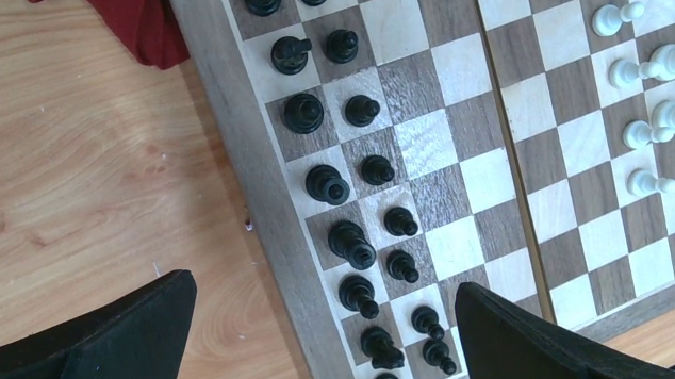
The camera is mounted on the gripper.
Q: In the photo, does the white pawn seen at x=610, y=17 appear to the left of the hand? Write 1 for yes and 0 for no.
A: 0
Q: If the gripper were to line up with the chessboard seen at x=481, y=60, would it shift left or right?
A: right
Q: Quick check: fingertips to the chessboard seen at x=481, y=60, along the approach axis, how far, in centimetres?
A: Approximately 14.2 cm.
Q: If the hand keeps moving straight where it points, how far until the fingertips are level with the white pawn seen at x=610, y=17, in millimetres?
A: Still 163 mm.
